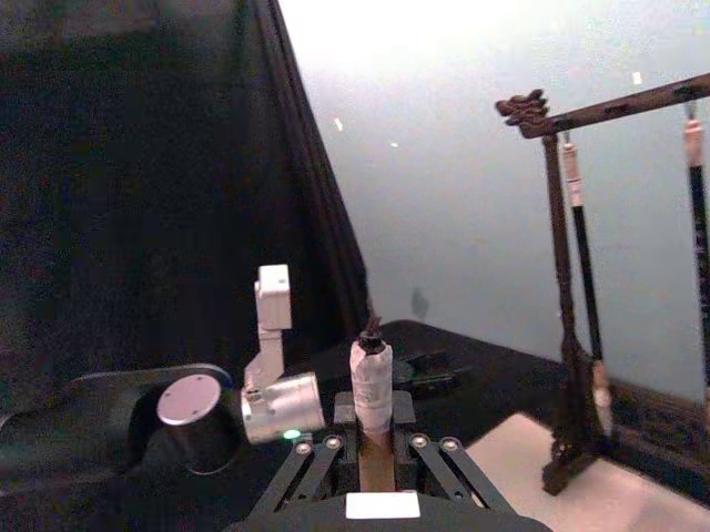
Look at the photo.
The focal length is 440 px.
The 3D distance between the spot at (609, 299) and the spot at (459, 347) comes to 27.8 cm.
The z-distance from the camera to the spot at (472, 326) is 79.3 cm.
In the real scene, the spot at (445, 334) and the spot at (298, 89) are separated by 64.9 cm, point to point.
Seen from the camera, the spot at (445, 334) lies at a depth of 84.2 cm.
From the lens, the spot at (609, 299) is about 54.2 cm away.
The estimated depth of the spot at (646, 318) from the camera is 50.9 cm.
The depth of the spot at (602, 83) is 46.6 cm.
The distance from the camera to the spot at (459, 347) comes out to 76.4 cm.
